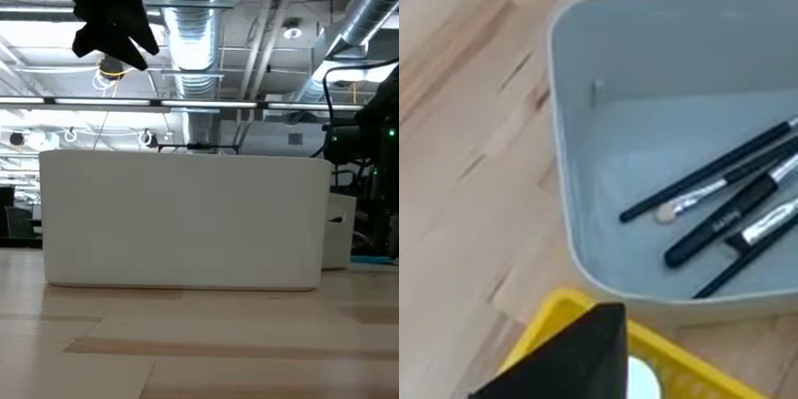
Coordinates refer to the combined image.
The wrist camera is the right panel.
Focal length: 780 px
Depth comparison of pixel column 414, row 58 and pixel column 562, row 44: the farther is pixel column 414, row 58.
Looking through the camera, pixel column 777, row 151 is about 15.4 in away.
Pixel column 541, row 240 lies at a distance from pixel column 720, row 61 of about 5.0 in.
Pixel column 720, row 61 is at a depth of 15.4 in.
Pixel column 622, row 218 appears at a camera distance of 15.0 in.
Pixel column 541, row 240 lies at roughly 15.1 in from the camera.
